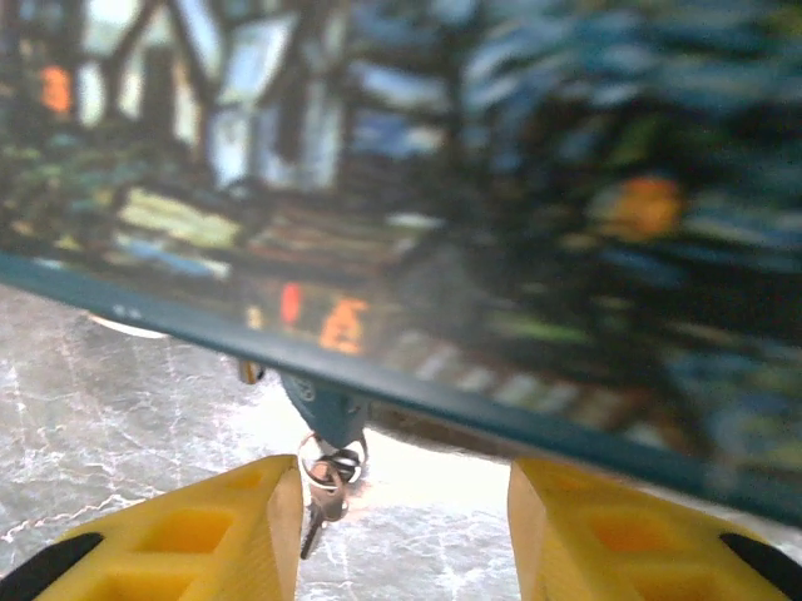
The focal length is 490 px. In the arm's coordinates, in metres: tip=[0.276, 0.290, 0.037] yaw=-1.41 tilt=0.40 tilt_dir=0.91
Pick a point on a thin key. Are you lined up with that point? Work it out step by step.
Thin key: pixel (327, 507)
Where the gripper would land: (430, 439)
Offset right in the picture ≈ -0.026 m
Offset up in the picture ≈ -0.020 m
Picture right, in the arm's axes = (cos(yaw), sin(yaw)) = (cos(-1.41), sin(-1.41)) = (0.160, -0.987)
Picture up, in the arm's axes = (-sin(yaw), cos(yaw)) = (0.987, 0.160)
Move = offset right × picture right + offset up × picture up = -0.026 × (0.160, -0.987) + (-0.020) × (0.987, 0.160) = (-0.024, 0.022) m
Target = tip + move = (0.276, 0.290) + (-0.024, 0.022) = (0.252, 0.312) m
Distance to move = √((-0.024)² + 0.022²) = 0.033 m
Lined up (within 0.02 m)? 0.033 ≥ 0.02, so no
